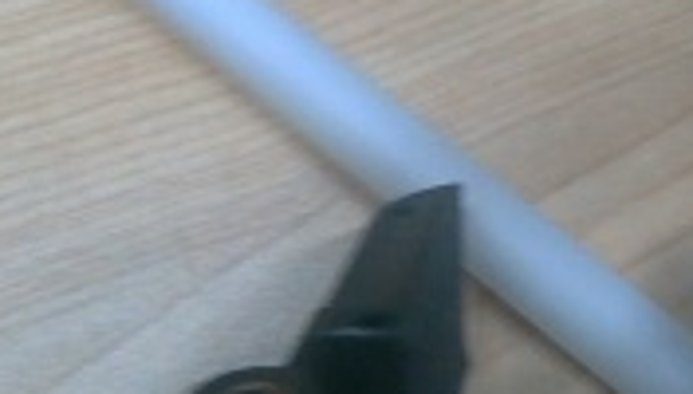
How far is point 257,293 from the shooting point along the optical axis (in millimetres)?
116

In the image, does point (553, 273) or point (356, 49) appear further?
point (356, 49)

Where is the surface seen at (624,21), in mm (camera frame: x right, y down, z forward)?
(42, -27, 125)

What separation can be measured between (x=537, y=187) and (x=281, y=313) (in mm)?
38

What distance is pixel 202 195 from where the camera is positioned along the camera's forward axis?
0.12 m

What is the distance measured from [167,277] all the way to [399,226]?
0.140ft

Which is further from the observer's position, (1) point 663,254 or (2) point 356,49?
(2) point 356,49

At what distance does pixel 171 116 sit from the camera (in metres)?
0.13

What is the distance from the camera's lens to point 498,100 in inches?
4.83

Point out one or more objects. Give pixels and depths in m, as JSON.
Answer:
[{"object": "thin white tube", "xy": [238, 37], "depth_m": 0.124}]

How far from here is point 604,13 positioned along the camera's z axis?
126mm

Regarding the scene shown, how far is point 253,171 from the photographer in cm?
12.3

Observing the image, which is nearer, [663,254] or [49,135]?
[663,254]

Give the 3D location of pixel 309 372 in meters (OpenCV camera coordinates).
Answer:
(-0.003, 0.014, 0.072)

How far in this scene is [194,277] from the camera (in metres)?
0.12

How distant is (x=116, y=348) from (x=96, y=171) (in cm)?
2.6

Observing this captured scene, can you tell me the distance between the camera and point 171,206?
12.3 centimetres
